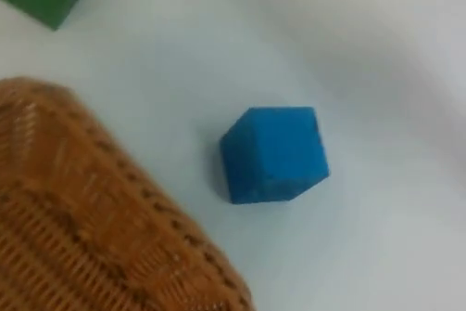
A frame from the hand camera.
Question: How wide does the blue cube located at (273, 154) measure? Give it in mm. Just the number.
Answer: 67

